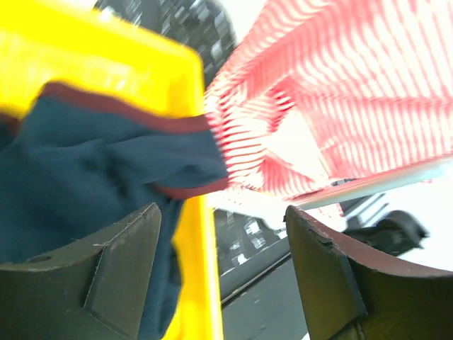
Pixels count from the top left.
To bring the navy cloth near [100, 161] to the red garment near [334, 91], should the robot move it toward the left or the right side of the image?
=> Right
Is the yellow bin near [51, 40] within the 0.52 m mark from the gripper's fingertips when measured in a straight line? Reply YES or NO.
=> YES
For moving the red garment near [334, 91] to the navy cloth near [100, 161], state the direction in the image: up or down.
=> Down
